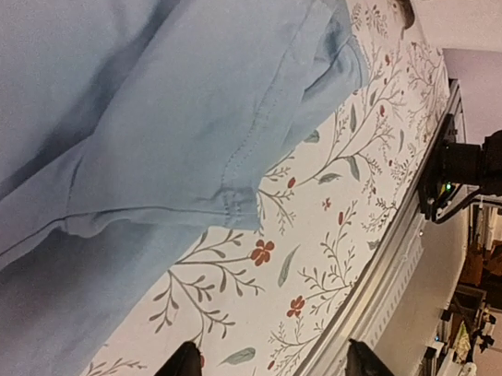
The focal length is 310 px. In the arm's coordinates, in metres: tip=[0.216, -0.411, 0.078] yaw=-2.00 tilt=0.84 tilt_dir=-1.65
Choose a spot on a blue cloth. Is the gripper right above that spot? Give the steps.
Blue cloth: at (143, 104)
Spot straight below the gripper: (163, 283)
Gap right in the image ≈ -0.009 m
Gap up in the image ≈ 0.084 m
Image right, in the arm's axes = (cos(yaw), sin(yaw)) = (cos(-2.00), sin(-2.00)) = (-0.416, -0.909)
Image up, in the arm's axes = (-sin(yaw), cos(yaw)) = (0.909, -0.416)
Move = gap right × image right + gap up × image up = -0.009 × (-0.416, -0.909) + 0.084 × (0.909, -0.416) = (0.080, -0.027) m
New position = tip + move = (0.216, -0.411) + (0.080, -0.027) = (0.296, -0.438) m
Length of the move = √(0.080² + (-0.027)²) = 0.084 m
Lined up (within 0.02 m)? 0.084 ≥ 0.02, so no
